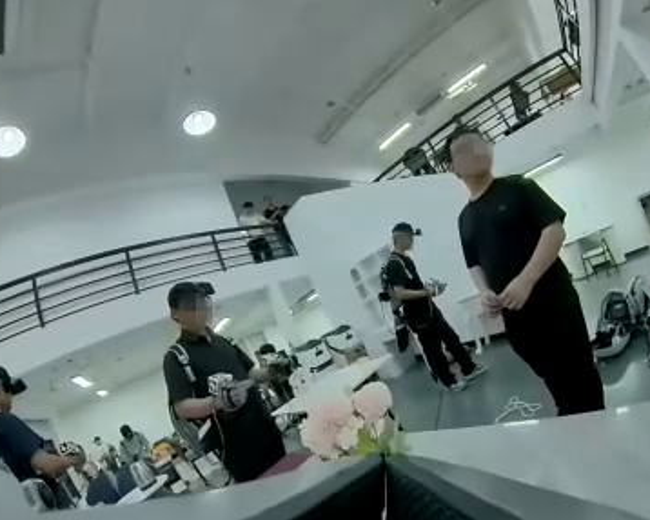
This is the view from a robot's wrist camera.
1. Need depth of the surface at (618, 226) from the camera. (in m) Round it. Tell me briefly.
3.3 metres from the camera.
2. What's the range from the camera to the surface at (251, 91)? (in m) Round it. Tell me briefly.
It's about 5.4 metres away.
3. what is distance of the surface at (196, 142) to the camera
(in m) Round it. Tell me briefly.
5.7 metres.
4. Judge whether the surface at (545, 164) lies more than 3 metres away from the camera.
Yes
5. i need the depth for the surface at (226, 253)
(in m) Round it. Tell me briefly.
About 5.3 metres from the camera.
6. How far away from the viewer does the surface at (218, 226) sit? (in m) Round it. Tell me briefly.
It's roughly 5.5 metres from the lens.
